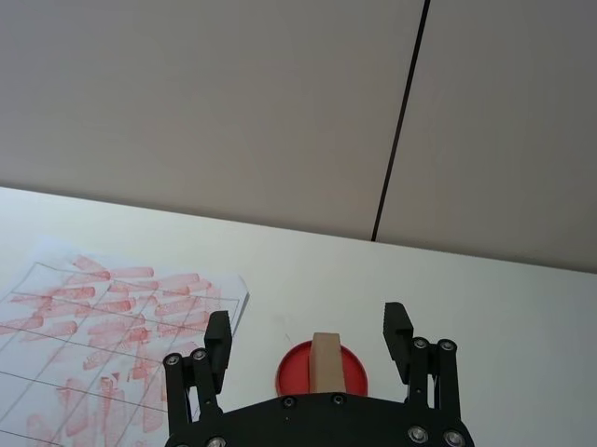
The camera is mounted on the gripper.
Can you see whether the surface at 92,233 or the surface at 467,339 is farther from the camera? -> the surface at 92,233
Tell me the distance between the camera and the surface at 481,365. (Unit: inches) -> about 11.5in
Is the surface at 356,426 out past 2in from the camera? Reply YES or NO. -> YES
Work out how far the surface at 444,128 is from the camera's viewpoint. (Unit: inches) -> about 12.5in
